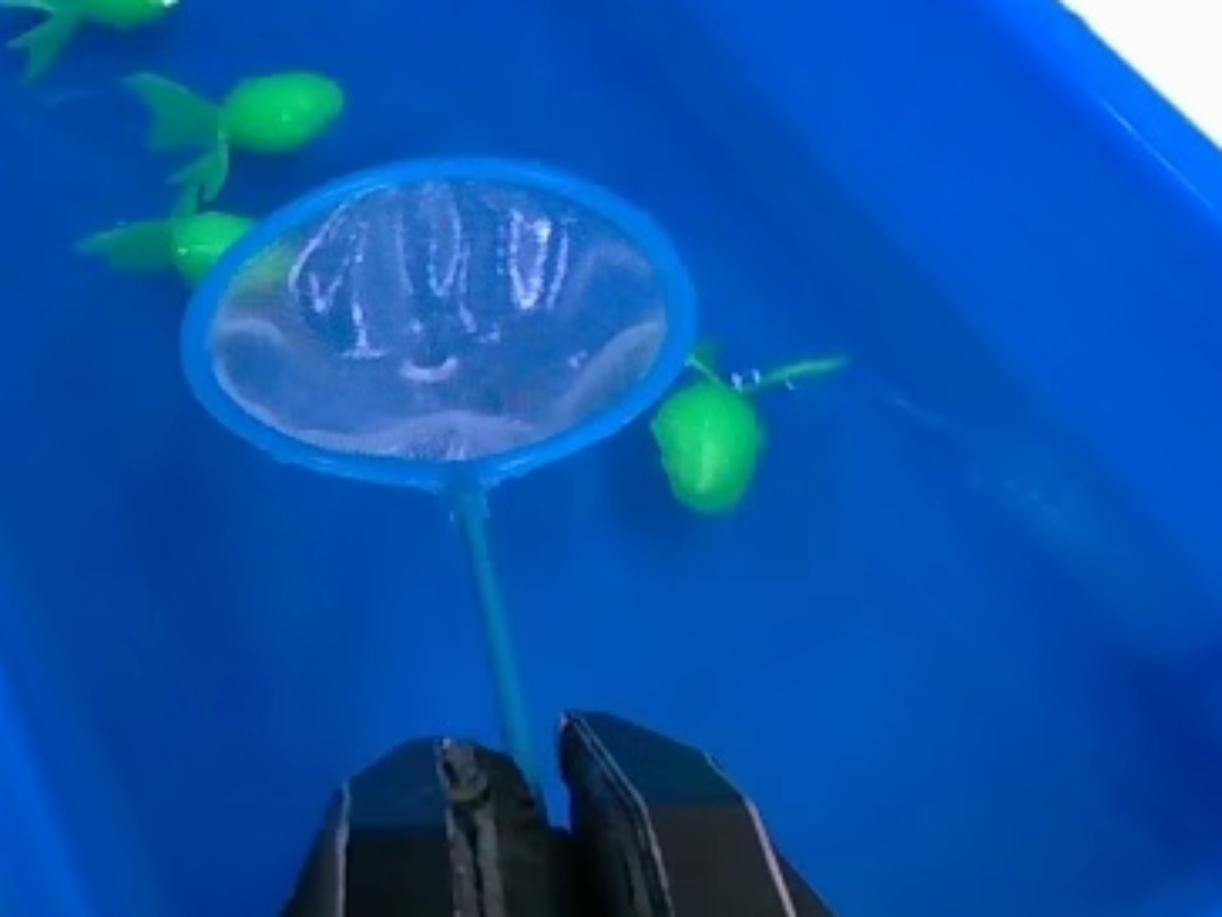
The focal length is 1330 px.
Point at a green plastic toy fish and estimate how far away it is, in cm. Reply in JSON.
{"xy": [273, 112], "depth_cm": 25.4}
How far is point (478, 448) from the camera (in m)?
0.186
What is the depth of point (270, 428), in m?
0.186
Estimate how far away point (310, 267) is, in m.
0.199
